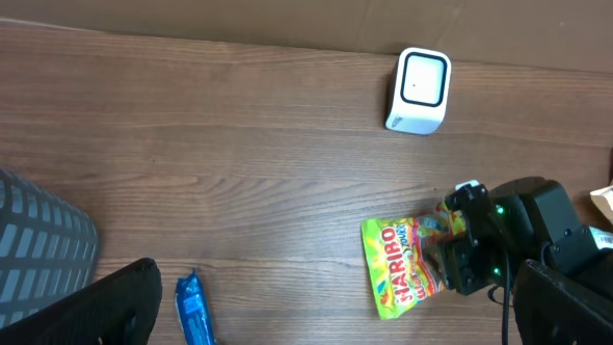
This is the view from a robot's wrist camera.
Along the hand's own axes, what displacement gets it to the packet seen at (407, 282)? Answer in a sentence. Relative to the gripper's fingertips, the packet seen at (407, 282) is positioned 4.3 inches to the right, 12.4 inches down and 11.9 inches forward.
Along the viewing direction, how far away is the grey basket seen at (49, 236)? Answer in a sentence. Relative to the camera, the grey basket sits at a depth of 13.1 inches.
Could you work out how far sideways the hand has to go to line up with the grey basket? Answer in a sentence. Centering the tool tip on the grey basket calls for a sideways translation of 11.2 inches to the left.
